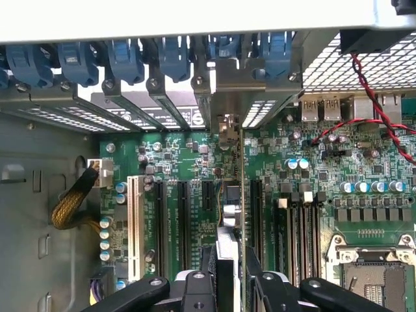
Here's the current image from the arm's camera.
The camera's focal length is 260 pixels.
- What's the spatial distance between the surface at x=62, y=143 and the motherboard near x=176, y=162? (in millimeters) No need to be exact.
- 89 mm
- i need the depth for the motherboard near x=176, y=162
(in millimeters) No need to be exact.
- 224 mm
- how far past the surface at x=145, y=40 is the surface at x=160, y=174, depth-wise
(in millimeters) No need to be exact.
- 122 mm
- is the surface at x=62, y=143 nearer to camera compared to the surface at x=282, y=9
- no
